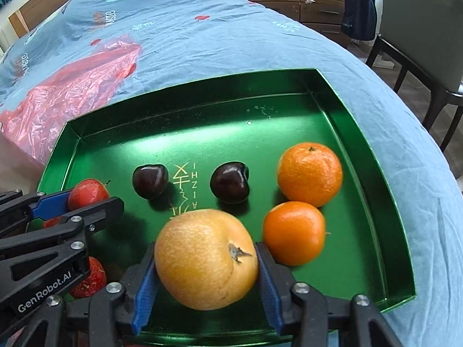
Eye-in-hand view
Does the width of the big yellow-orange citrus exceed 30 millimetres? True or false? true
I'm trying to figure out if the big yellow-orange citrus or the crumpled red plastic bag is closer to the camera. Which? the big yellow-orange citrus
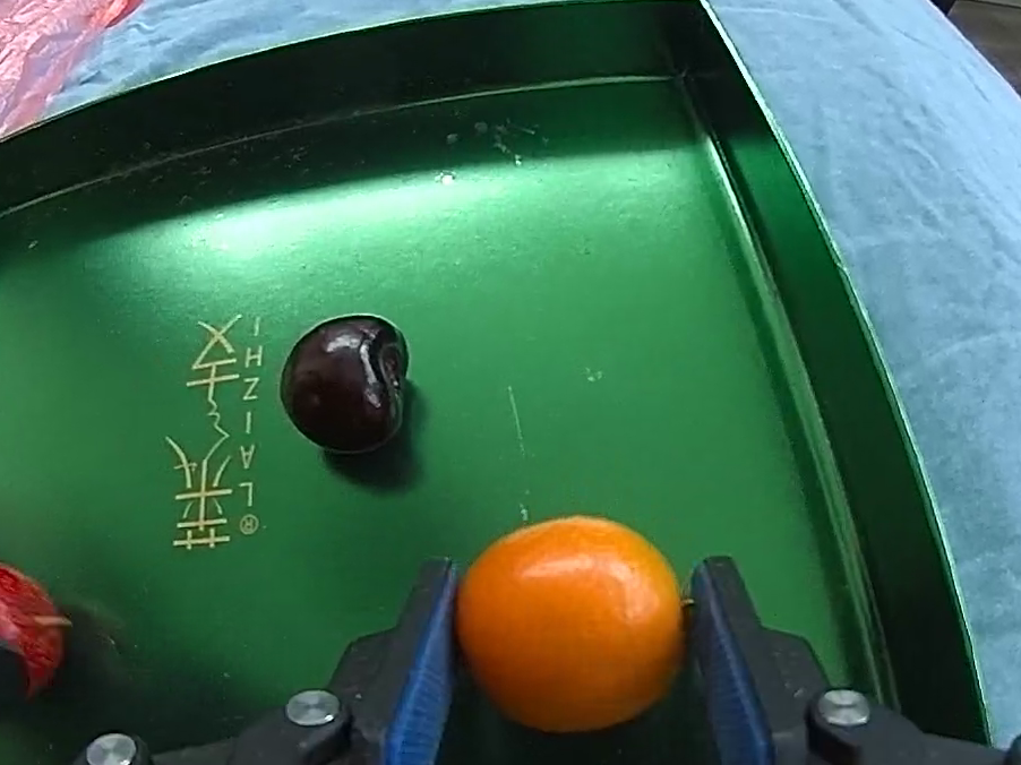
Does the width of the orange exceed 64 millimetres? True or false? false
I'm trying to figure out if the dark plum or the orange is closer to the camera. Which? the orange
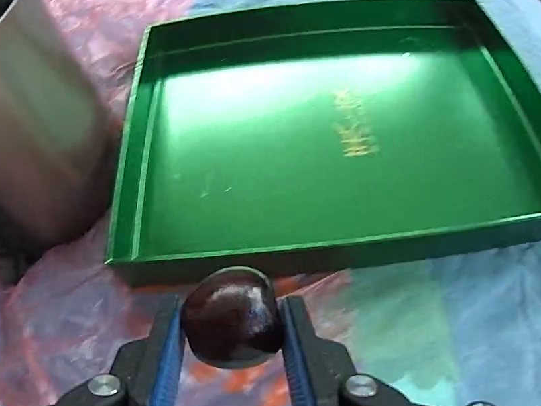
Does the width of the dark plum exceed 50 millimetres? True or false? false
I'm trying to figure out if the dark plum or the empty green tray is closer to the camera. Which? the dark plum
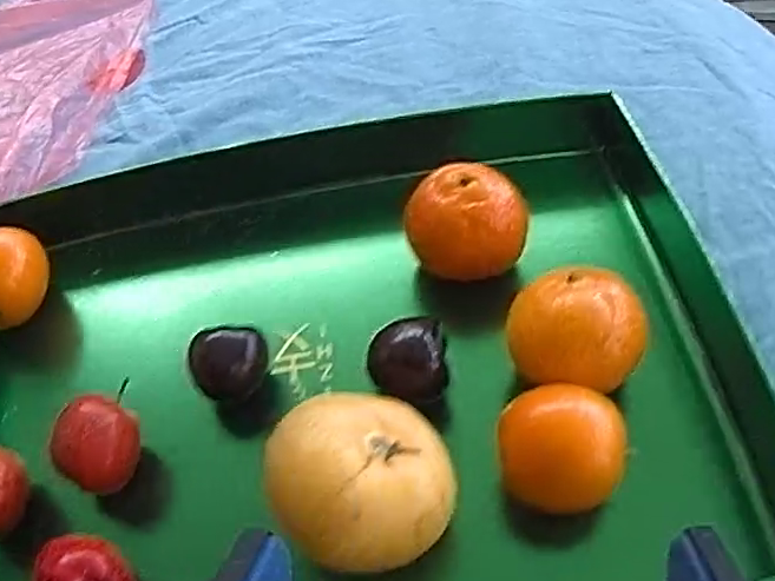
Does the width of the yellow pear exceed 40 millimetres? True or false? true
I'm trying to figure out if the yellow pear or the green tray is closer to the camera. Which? the yellow pear
